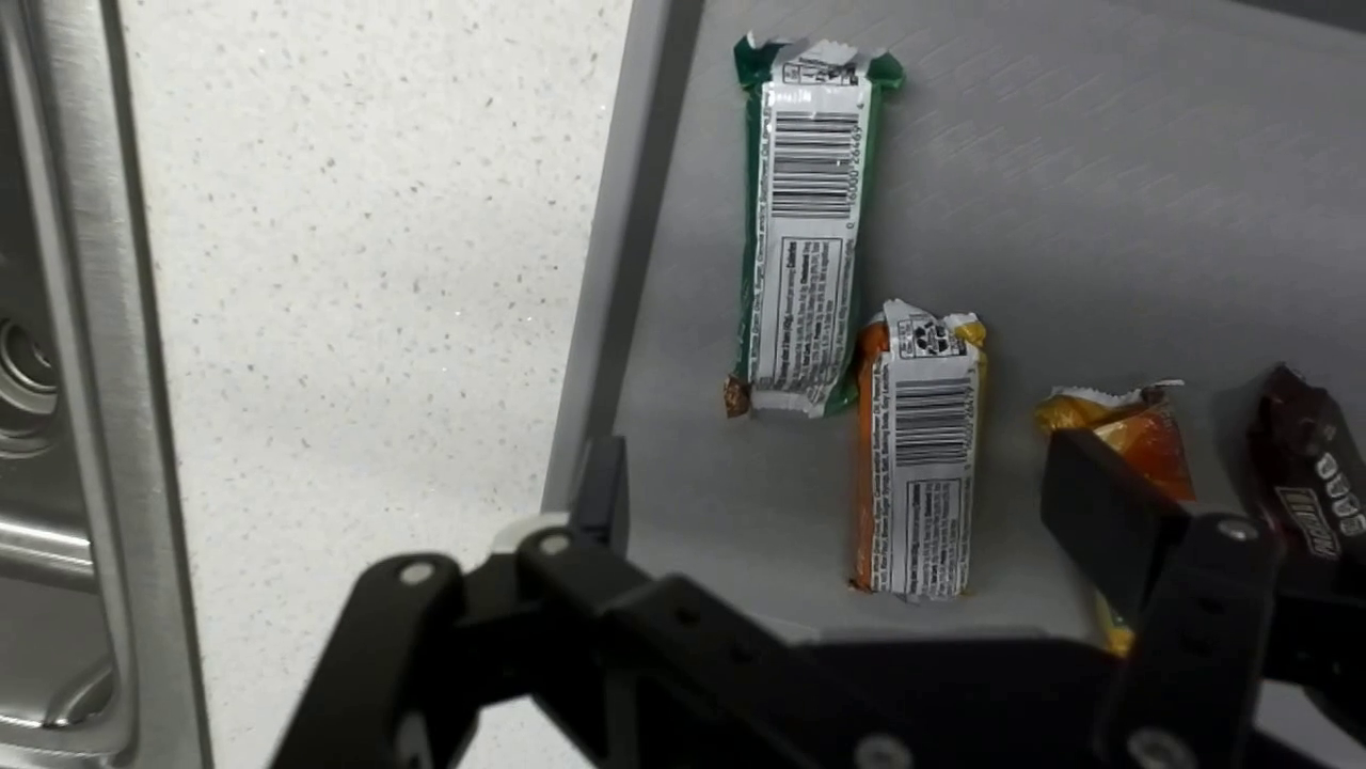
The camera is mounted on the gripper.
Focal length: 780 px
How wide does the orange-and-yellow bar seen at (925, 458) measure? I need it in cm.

about 4.0 cm

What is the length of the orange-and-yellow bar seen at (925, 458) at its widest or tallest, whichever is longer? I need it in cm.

about 10.8 cm

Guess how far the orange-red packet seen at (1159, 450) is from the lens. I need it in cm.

about 26.4 cm

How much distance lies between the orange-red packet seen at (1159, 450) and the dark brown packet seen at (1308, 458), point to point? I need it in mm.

about 45 mm

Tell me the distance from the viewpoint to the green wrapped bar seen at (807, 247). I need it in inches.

about 10.4 in

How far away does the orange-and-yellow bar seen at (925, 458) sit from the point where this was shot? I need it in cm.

about 27.2 cm

